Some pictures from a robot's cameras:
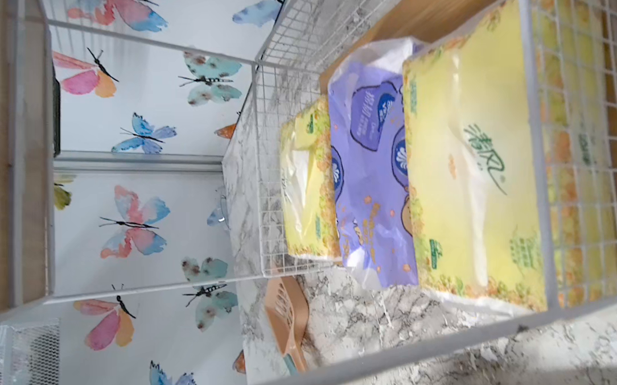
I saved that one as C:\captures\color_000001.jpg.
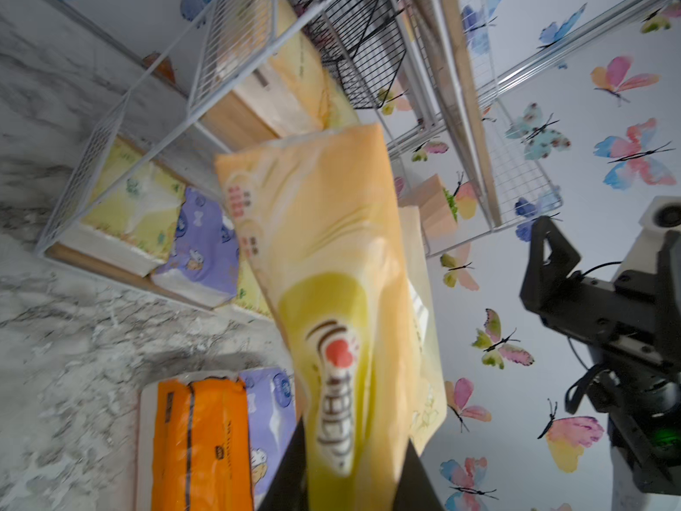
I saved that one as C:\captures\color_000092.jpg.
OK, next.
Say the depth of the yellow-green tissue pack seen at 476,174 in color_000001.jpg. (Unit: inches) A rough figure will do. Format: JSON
{"estimate_in": 6}
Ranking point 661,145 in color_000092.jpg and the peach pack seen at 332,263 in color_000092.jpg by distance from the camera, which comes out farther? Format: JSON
{"estimate": "point 661,145 in color_000092.jpg"}
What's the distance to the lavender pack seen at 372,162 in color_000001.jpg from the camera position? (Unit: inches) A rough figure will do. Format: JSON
{"estimate_in": 9}
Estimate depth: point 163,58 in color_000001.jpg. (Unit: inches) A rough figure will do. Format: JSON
{"estimate_in": 26}
